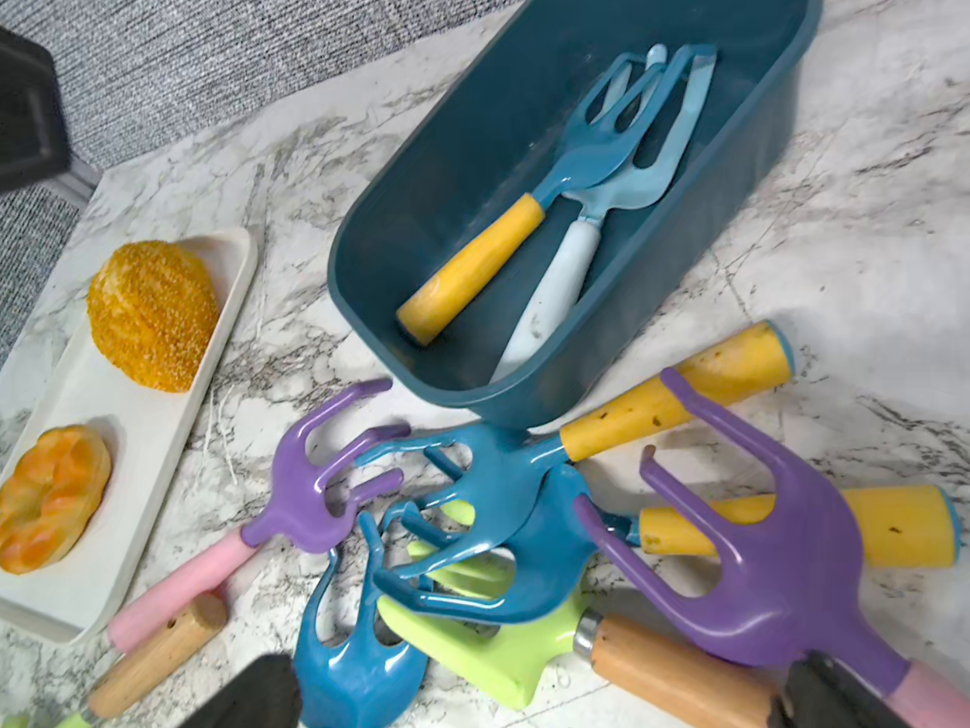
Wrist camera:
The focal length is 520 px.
- What's the minimum gripper opening that fits around the round bun? Report lengths in meters. Round it.
- 0.10 m.
- I'd like to know which is nearer the camera: the white tray or the purple rake.
- The purple rake.
- What's the range from the camera to the round bun? Report lengths in meters. Round it.
- 0.38 m.
